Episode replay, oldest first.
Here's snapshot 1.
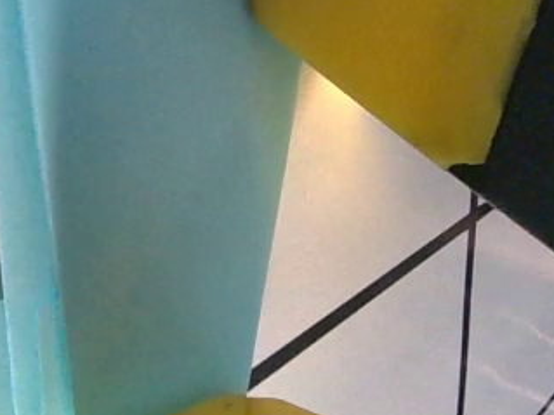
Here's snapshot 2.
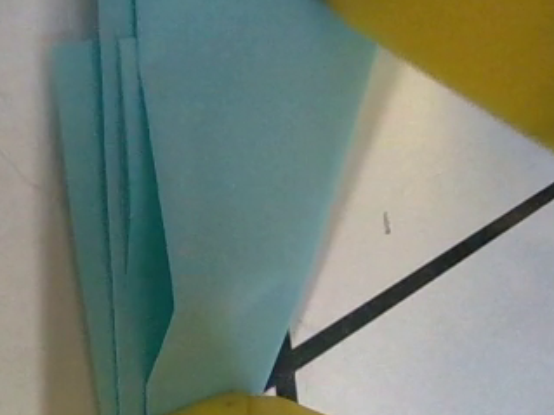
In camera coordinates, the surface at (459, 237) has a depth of 127 mm.
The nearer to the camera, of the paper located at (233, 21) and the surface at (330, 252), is the paper located at (233, 21).
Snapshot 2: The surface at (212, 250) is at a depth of 86 mm.
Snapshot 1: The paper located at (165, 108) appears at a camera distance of 88 mm.
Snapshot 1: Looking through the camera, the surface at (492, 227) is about 178 mm away.
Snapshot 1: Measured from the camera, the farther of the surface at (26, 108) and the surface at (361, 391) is the surface at (361, 391).
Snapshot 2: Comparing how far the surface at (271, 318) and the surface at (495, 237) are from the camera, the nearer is the surface at (271, 318).
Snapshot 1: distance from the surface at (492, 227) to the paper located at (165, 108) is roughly 115 mm
